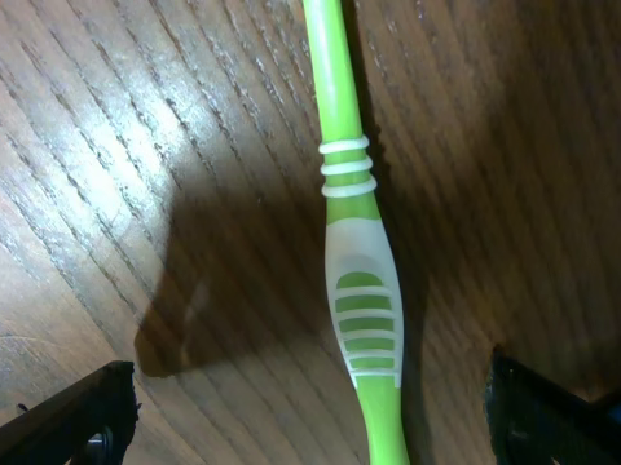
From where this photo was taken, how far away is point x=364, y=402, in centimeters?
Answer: 8.9
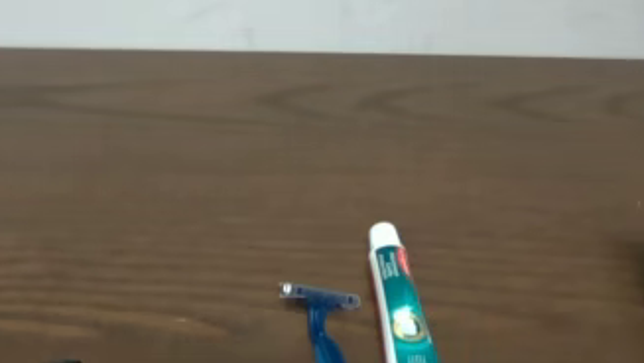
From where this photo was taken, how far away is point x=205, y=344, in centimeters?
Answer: 32.0
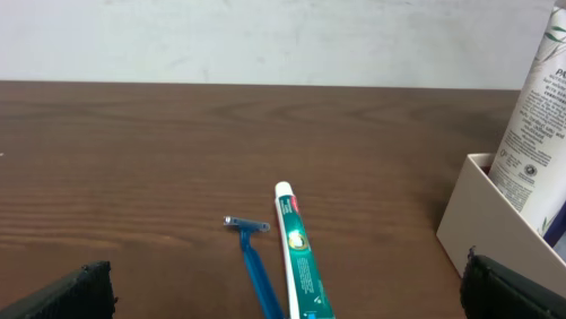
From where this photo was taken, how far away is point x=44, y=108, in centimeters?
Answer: 50.1
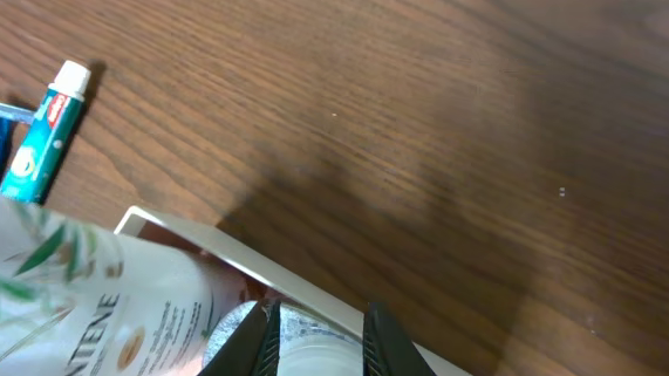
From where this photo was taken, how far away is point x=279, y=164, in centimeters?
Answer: 24.7
